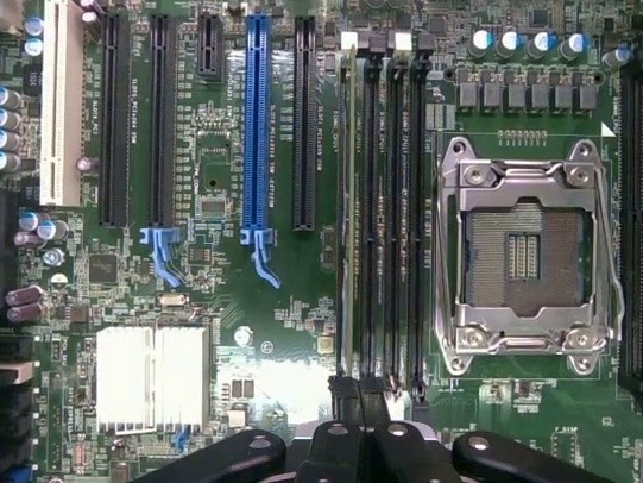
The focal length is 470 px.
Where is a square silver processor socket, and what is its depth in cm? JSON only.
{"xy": [525, 250], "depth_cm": 20.5}
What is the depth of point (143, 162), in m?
0.205
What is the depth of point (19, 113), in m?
0.204
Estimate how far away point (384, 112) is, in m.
0.207
